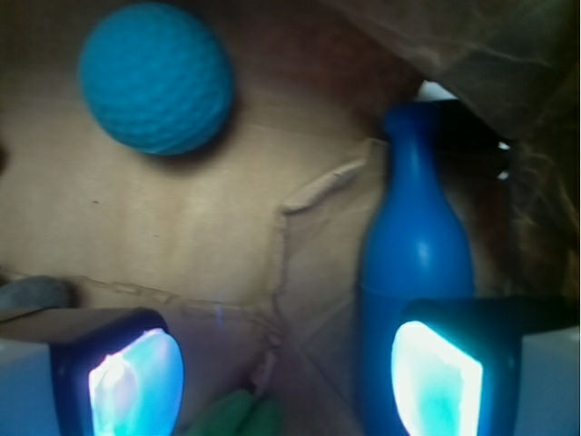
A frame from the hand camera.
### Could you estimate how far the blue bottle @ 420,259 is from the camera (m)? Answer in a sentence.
The blue bottle @ 420,259 lies at roughly 0.08 meters from the camera.

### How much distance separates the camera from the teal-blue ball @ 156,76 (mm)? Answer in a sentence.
The teal-blue ball @ 156,76 lies at roughly 73 millimeters from the camera.

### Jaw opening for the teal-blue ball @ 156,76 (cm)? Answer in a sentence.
A grasp on the teal-blue ball @ 156,76 requires a jaw opening of about 4 centimeters.

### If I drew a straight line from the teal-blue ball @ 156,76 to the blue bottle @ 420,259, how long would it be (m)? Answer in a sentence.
The direct distance between the teal-blue ball @ 156,76 and the blue bottle @ 420,259 works out to 0.09 meters.

